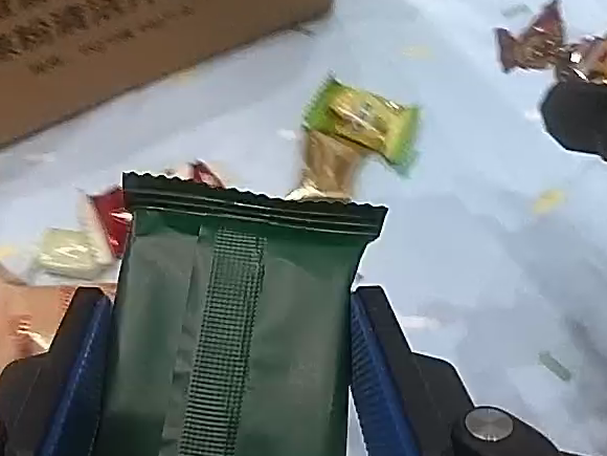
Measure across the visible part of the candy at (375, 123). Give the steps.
Actual size ≈ 4.5 cm
Edge pixels: (315, 97), (413, 140)
Size in pixels = √((413 - 315)² + (140 - 97)²) = 107 px
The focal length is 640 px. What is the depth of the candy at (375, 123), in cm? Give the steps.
Distance = focal length × actual size / size in pixels = 640 × 4.5 / 107 = 26.9 cm
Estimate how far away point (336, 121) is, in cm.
26.4
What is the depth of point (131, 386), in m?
0.11
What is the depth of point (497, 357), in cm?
20.3
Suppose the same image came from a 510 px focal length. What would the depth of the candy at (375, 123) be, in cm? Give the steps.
Distance = focal length × actual size / size in pixels = 510 × 4.5 / 107 = 21.4 cm
